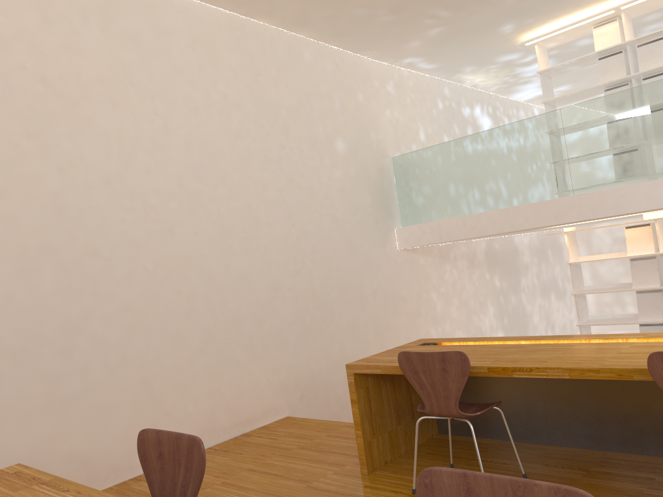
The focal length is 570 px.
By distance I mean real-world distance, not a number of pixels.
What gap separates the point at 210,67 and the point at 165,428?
2.74 meters

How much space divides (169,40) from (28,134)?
1357mm

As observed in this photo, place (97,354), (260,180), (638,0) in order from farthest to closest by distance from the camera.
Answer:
(638,0)
(260,180)
(97,354)

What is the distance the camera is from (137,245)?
3889 millimetres

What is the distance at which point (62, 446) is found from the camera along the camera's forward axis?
3374 mm

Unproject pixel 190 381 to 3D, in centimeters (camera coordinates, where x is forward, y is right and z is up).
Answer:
(405, -100, -94)

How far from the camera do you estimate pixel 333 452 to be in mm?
3581

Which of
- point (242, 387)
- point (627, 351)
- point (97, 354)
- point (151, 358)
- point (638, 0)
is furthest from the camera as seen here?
point (638, 0)

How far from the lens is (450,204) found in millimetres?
5747

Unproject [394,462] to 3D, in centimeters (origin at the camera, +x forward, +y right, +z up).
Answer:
(326, 36, -121)

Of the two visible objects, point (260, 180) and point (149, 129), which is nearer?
point (149, 129)

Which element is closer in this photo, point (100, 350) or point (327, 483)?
point (327, 483)

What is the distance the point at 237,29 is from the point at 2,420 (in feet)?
11.1

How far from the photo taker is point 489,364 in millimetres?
2636

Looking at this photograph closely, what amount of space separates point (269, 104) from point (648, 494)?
3896 millimetres

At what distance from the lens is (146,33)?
13.6 feet

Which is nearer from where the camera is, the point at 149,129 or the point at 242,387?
the point at 149,129

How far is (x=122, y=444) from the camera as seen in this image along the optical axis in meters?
3.64

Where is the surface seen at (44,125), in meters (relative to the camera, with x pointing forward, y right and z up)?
(3.53, -1.77, 0.76)

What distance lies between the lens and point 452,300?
6761 mm

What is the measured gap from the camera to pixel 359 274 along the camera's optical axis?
5.56 m

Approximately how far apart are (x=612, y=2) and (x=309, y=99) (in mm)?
3082

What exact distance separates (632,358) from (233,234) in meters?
2.99
